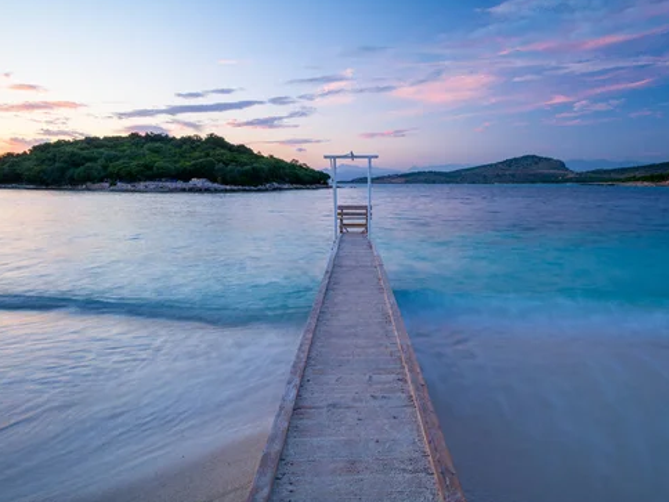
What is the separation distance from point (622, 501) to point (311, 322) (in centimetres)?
422

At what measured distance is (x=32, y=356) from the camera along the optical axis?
7884 mm

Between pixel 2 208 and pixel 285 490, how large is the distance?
52.9m

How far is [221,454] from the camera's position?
16.0 ft

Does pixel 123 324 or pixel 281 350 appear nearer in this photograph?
pixel 281 350

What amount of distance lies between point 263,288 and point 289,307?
7.51 feet

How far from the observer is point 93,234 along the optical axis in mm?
25938

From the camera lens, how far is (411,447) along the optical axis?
3.69 meters

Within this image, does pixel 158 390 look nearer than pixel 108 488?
No

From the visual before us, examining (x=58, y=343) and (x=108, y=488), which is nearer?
(x=108, y=488)

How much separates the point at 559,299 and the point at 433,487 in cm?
966

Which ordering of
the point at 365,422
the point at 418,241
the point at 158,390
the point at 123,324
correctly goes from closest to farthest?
the point at 365,422 < the point at 158,390 < the point at 123,324 < the point at 418,241

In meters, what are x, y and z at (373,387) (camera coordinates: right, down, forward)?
(0.43, 1.46, 4.75)

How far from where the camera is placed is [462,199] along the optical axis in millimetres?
77177

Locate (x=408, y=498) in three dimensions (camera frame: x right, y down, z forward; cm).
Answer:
(52, 174, 313)

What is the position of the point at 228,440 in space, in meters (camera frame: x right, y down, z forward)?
(-1.19, 2.15, 5.19)

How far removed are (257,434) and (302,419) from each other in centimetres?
133

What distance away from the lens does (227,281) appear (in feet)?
46.6

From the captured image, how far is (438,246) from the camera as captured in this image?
71.9 feet

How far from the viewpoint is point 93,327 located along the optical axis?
9.65m

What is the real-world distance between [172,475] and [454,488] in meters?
2.94

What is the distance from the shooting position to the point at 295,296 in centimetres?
1231

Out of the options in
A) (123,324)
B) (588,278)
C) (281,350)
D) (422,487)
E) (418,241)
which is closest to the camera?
(422,487)
